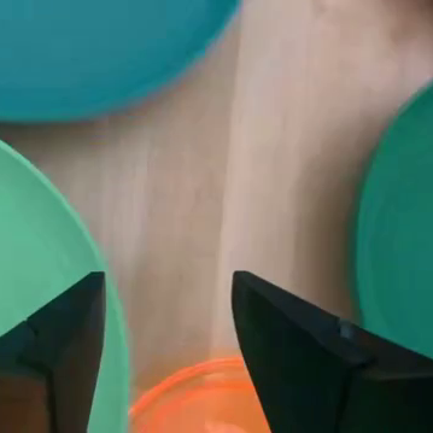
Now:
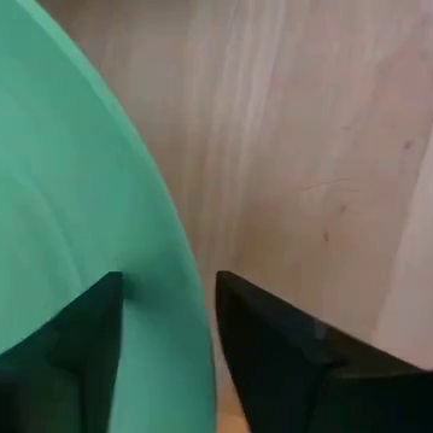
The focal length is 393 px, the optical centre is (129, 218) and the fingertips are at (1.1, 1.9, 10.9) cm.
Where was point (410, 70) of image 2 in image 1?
[210, 193]
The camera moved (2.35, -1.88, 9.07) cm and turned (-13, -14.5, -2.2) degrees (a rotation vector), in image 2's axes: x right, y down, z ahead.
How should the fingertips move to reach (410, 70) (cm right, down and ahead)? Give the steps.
In image 1: (210, 193)
Lens distortion: small
With the camera's turn undone = (210, 193) rotated by (13, 14.5, 2.2) degrees = (332, 99)
Shift in x = 332 - 410 = -78 px
Pixels from centre = 332 - 129 = 203 px
Depth = (focal length * move right - pixels from centre * move ahead) / shift = (393 * 2.35 - 203 * 9.07) / (-78) = (923.55 - 1841.21) / (-78) = -917.66 / (-78) = 11.8 cm
Right of the camera ≈ 8.6 cm
Down from the camera ≈ -4.5 cm
Offset = (right, down, depth) - fingertips = (8.6, -4.5, 11.8) - (1.1, 1.9, 10.9) = (7.5, -6.4, 0.9) cm
If I closed now, would that point be between the fingertips? no
